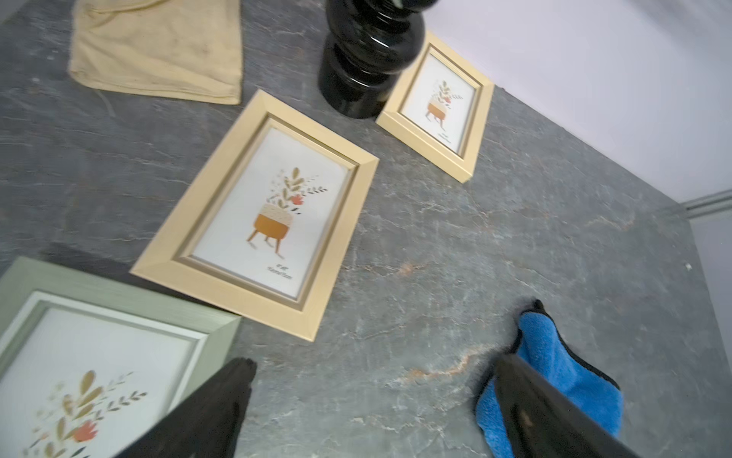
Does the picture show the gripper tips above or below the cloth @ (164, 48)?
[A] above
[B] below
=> B
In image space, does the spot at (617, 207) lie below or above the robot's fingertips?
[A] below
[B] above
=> B
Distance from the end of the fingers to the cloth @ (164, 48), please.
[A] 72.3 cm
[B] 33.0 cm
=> B
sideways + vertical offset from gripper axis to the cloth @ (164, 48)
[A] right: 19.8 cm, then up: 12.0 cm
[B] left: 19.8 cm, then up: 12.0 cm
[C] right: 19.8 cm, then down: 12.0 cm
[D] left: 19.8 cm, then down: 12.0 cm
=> B
